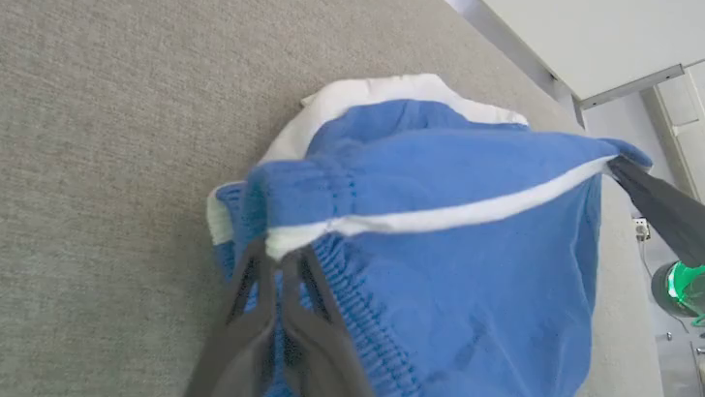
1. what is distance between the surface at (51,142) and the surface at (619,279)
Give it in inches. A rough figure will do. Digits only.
21
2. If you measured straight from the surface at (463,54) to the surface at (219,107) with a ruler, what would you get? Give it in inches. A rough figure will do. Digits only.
10
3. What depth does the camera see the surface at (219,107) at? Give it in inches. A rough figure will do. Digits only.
7
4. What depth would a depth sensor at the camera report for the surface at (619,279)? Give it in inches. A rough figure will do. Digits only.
21
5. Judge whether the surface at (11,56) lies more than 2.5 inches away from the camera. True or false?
True
